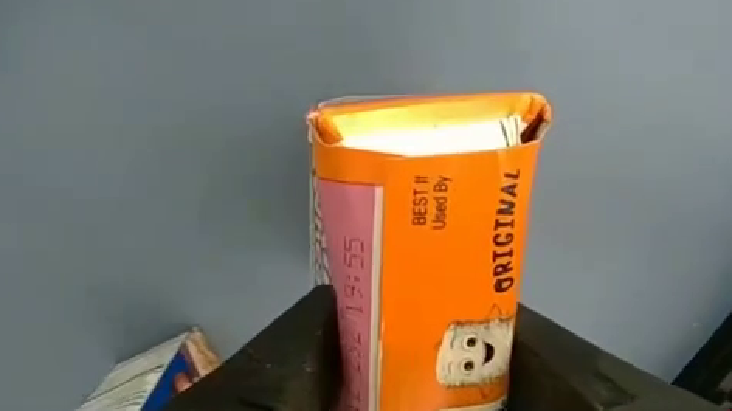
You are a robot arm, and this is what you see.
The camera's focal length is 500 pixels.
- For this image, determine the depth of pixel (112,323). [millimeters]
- Approx. 221mm.
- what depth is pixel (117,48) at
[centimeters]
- Approx. 19.8cm.
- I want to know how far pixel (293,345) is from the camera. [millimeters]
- Approx. 76mm.
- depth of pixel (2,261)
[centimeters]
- Approx. 21.5cm.
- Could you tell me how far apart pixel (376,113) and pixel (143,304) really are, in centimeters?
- Approx. 18.4cm.
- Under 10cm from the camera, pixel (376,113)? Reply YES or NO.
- YES.
